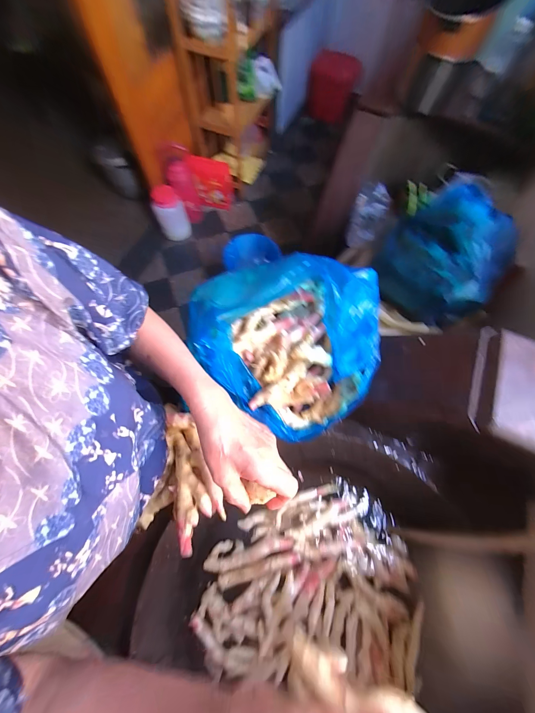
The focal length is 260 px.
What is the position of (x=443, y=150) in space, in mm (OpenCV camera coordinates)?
(763, -895, 1116)

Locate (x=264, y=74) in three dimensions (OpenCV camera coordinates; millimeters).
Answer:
(-22, -1889, 1722)

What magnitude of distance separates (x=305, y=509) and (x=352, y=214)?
1.233m

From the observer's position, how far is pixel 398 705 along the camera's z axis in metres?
0.202

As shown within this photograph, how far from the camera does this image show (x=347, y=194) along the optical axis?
161.2cm

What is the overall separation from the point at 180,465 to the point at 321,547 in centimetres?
33.1

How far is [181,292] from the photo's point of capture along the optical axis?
164.1 cm

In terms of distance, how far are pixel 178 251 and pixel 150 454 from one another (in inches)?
66.75

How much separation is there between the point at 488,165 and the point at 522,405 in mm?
1315

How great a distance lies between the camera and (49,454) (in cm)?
18.9

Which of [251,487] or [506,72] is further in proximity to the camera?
[506,72]

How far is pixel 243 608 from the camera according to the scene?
0.474 m

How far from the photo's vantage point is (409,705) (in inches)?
8.00

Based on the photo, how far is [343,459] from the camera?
536mm

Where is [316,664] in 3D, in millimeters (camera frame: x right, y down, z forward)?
(43, 269, 224)

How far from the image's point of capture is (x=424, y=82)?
3.138 ft

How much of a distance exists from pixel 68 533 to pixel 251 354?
325 mm

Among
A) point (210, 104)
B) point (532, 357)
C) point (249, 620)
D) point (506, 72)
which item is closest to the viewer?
point (532, 357)

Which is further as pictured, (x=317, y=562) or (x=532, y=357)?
(x=317, y=562)

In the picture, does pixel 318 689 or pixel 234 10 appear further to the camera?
pixel 234 10

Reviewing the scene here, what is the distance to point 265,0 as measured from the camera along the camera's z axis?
62.32 inches

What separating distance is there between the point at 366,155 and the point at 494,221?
1010mm

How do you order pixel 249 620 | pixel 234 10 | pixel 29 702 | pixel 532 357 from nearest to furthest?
1. pixel 29 702
2. pixel 532 357
3. pixel 249 620
4. pixel 234 10
